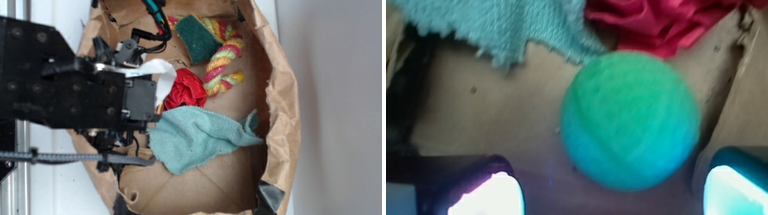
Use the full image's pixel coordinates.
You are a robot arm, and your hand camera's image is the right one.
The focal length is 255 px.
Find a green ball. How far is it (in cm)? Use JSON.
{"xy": [630, 120], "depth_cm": 6.1}
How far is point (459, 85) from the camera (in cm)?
8.8
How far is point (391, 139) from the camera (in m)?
0.08
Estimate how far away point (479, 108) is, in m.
0.09
